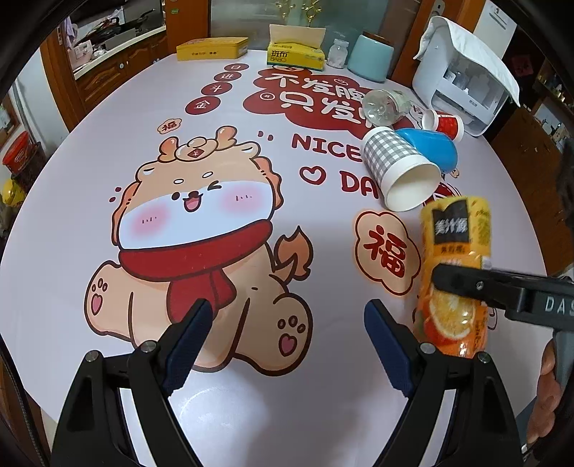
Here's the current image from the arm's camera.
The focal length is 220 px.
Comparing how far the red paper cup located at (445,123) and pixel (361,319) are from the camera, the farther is the red paper cup located at (445,123).
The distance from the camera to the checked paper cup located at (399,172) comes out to 17.8 cm.
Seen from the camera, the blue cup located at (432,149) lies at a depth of 22.2 cm.
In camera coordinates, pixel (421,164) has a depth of 16.8 cm.
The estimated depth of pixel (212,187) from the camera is 20.7 cm.
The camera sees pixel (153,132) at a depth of 24.1 cm.
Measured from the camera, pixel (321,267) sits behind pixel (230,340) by 3.6 cm.
